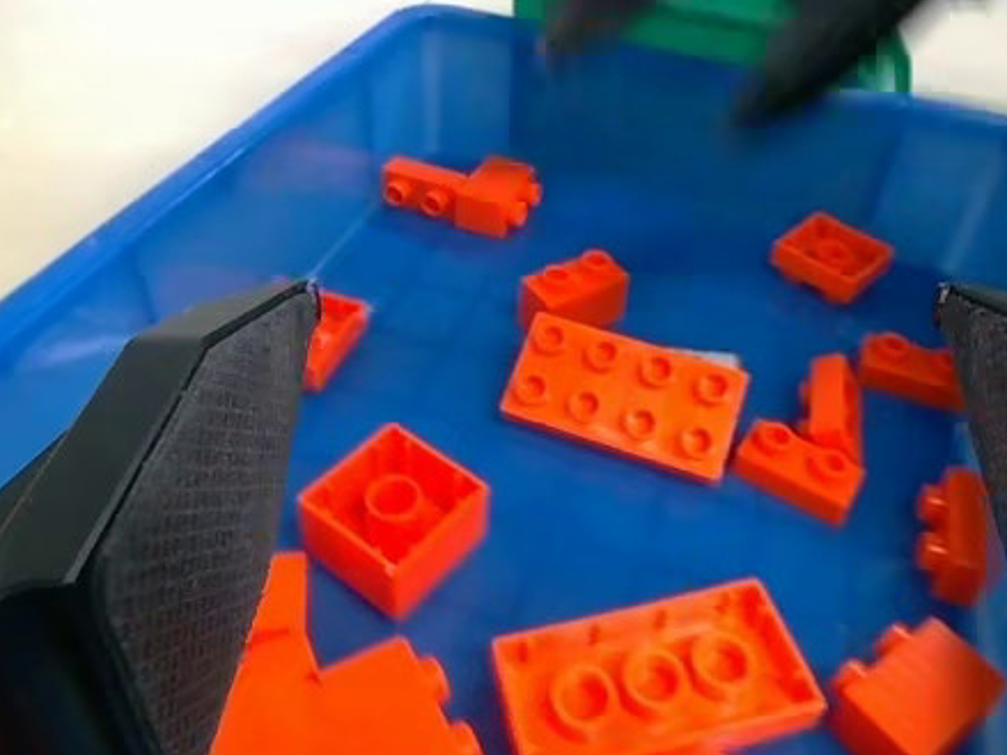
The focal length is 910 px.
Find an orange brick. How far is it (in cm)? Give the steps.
Position in the image: (615, 696)
Endpoints: (507, 721), (799, 652)
Span in pixels = sqrt((799 - 507)**2 + (721 - 652)**2) = 300 px
Actual span ~ 6.0 cm
Distance from the camera = focal length * actual span / span in pixels = 910 * 6.0 / 300 = 18.2 cm
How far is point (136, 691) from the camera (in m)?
0.060
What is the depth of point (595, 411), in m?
0.231
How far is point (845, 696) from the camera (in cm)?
17.5
